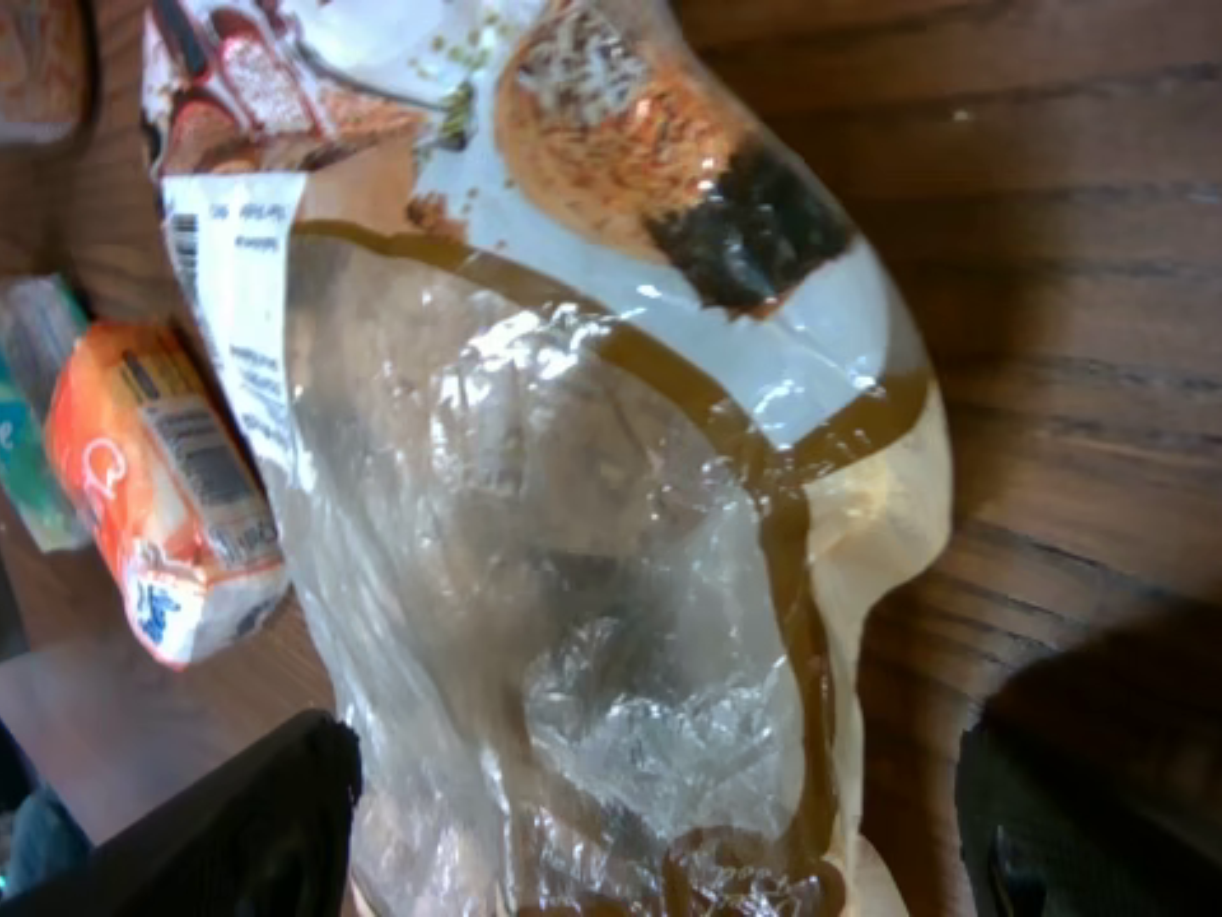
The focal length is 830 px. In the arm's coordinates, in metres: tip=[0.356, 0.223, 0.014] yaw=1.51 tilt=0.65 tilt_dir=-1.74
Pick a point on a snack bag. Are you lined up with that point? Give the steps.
Snack bag: pixel (154, 472)
Spot straight below the gripper: (681, 750)
Error right in the picture ~ -0.152 m
Error up in the picture ~ -0.003 m
Picture right, in the arm's axes = (cos(yaw), sin(yaw)) = (cos(1.51), sin(1.51)) = (0.061, 0.998)
Picture up, in the arm's axes = (-sin(yaw), cos(yaw)) = (-0.998, 0.061)
Move = error right * picture right + error up * picture up = -0.152 * (0.061, 0.998) + (-0.003) * (-0.998, 0.061) = (-0.006, -0.152) m
New position = tip + move = (0.356, 0.223) + (-0.006, -0.152) = (0.350, 0.071) m
Distance to move = sqrt((-0.006)**2 + (-0.152)**2) = 0.152 m
Lined up (within 0.02 m)? 0.152 >= 0.02, so no
